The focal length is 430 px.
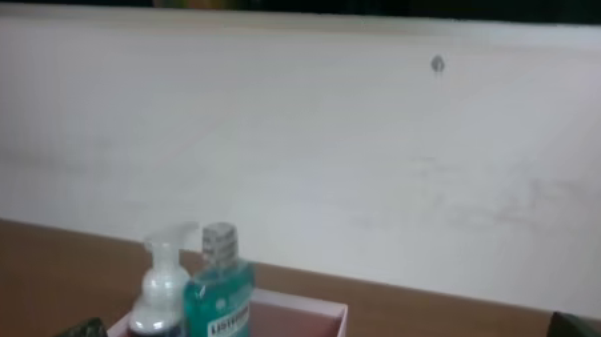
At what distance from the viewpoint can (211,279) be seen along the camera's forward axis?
384 millimetres

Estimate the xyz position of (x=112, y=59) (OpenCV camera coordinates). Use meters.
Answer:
(-0.299, -0.174, 0.707)

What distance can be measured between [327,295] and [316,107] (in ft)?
0.902

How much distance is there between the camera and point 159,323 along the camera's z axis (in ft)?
1.255

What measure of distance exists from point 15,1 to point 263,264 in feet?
1.983

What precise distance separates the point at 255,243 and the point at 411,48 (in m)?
0.385

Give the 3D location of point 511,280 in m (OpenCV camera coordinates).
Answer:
(0.308, 0.164, 0.612)

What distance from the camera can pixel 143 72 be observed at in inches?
27.44

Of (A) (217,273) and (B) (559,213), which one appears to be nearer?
(A) (217,273)

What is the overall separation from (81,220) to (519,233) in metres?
0.736

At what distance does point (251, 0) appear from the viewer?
2.093 ft

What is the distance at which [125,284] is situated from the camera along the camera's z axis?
62.5 cm

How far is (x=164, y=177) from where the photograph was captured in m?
0.732

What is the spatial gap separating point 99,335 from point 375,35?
22.12 inches

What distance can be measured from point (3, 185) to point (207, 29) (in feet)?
1.692

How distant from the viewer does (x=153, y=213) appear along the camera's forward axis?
754mm

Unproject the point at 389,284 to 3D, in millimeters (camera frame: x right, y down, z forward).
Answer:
(139, 181, 661)

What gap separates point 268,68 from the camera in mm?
641

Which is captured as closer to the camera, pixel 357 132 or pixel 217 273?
pixel 217 273

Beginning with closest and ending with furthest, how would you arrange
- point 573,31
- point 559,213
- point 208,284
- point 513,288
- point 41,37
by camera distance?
point 208,284 < point 573,31 < point 559,213 < point 513,288 < point 41,37

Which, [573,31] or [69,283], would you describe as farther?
[69,283]

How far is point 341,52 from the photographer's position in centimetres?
60.7

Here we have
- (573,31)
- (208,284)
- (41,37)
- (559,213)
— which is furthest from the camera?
(41,37)
